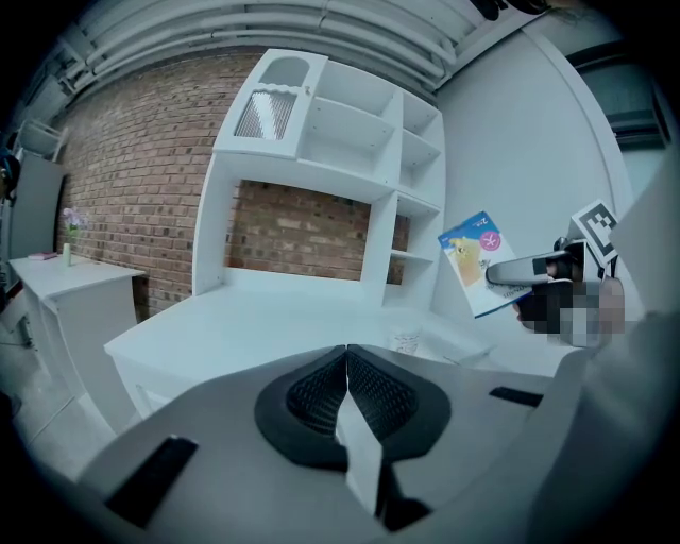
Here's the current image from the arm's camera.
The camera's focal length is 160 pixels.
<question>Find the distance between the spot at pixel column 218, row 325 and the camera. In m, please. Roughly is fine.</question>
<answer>The camera is 0.31 metres from the spot at pixel column 218, row 325.</answer>
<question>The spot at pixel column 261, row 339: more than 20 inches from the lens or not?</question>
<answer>No</answer>
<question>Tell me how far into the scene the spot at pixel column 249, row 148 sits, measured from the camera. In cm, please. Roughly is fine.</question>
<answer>41 centimetres, roughly.</answer>
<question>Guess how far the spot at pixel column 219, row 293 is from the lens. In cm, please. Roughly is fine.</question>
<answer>Roughly 51 centimetres.</answer>
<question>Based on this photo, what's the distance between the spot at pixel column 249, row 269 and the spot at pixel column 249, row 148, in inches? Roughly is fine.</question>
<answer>Roughly 20 inches.</answer>
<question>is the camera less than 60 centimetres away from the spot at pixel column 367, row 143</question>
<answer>No</answer>
